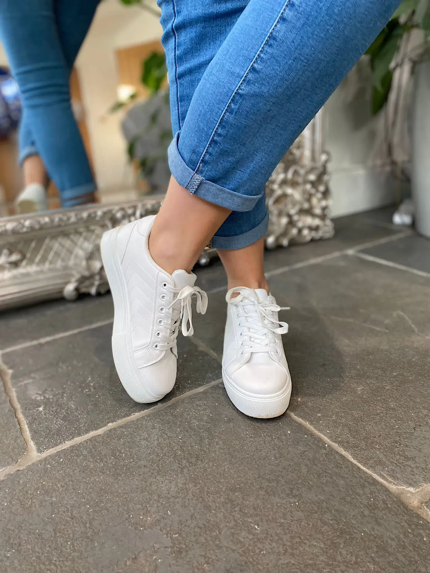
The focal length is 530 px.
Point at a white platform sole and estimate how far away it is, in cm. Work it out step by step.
Location: (122, 323)
Endpoints: (105, 232), (136, 400)
Span in pixels = sqrt((136 - 105)^2 + (400 - 232)^2) = 171 px
Actual span ≈ 23.6 cm
Distance = focal length * actual span / span in pixels = 530 * 23.6 / 171 = 73.1 cm
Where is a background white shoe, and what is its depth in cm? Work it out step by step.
Location: (145, 310)
Endpoints: (135, 221), (156, 400)
Span in pixels = sqrt((156 - 135)^2 + (400 - 221)^2) = 180 px
Actual span ≈ 24.1 cm
Distance = focal length * actual span / span in pixels = 530 * 24.1 / 180 = 71.0 cm
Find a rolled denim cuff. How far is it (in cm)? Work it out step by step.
Location: (207, 185)
Endpoints: (169, 160), (251, 209)
Span in pixels = sqrt((251 - 169)^2 + (209 - 160)^2) = 96 px
Actual span ≈ 11.1 cm
Distance = focal length * actual span / span in pixels = 530 * 11.1 / 96 = 61.3 cm
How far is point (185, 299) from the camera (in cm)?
68.3
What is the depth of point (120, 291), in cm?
73.3
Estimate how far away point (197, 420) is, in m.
0.68
